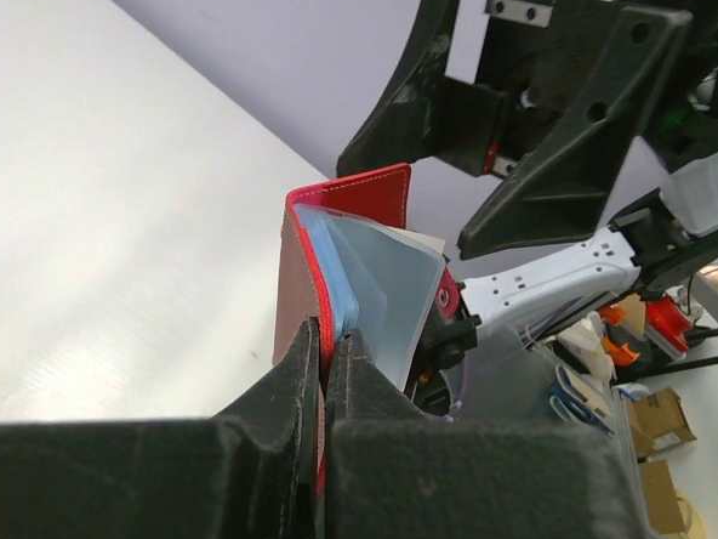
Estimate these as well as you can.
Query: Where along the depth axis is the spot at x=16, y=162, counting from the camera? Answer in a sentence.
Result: From where the picture was taken, the spot at x=16, y=162 is about 489 mm away.
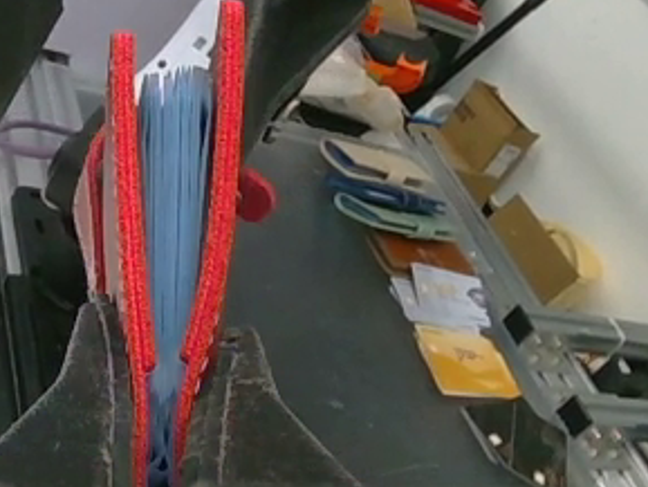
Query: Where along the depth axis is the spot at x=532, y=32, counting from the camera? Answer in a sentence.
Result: From where the picture was taken, the spot at x=532, y=32 is about 2996 mm away.
